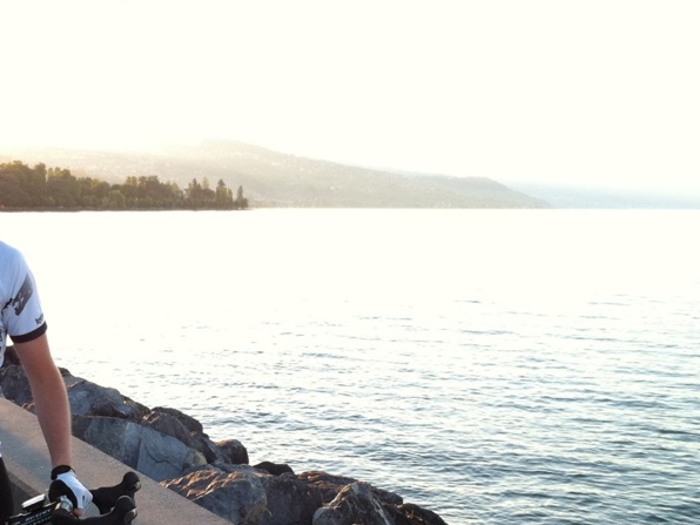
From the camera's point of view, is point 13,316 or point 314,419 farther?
point 314,419

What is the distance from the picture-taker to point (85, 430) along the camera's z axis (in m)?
9.68

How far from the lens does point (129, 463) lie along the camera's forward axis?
31.1 ft

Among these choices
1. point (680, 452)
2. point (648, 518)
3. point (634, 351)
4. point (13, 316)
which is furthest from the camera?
point (634, 351)

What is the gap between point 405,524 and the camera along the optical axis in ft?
38.4

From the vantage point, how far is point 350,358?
39.2m

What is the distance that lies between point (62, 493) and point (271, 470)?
1274 cm

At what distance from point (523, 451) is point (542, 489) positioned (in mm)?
3447

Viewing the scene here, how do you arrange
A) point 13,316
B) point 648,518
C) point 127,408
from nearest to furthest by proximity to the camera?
point 13,316 < point 127,408 < point 648,518

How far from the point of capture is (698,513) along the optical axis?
19.5 meters

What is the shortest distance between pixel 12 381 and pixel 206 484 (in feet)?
20.9

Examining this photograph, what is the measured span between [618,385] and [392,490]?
55.1ft

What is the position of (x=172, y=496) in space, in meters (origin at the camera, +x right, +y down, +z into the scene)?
(-0.84, 1.11, 4.97)

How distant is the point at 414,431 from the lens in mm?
25672

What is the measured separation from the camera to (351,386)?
1273 inches

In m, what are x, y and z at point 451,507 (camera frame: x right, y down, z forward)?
(1.78, 4.31, 18.73)

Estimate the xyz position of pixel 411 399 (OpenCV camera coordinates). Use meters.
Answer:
(1.73, 3.88, 30.15)

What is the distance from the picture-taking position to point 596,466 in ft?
74.9

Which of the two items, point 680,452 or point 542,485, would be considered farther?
point 680,452

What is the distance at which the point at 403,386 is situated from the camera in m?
32.4

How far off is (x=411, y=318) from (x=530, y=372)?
712 inches

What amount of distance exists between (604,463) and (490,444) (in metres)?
2.64
